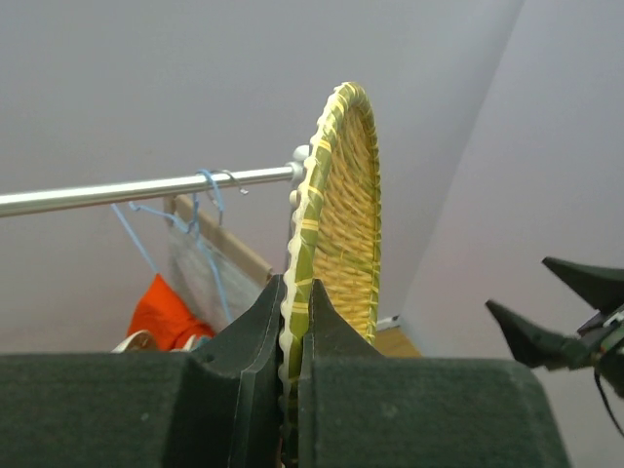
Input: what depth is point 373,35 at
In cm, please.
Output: 65.0 cm.
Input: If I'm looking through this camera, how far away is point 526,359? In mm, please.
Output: 392 mm.
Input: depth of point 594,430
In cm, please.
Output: 72.3 cm.
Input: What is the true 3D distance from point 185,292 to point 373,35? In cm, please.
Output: 52.5 cm.
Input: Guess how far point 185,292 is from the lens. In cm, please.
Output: 55.5 cm.
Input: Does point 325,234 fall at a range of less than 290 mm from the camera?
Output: Yes.
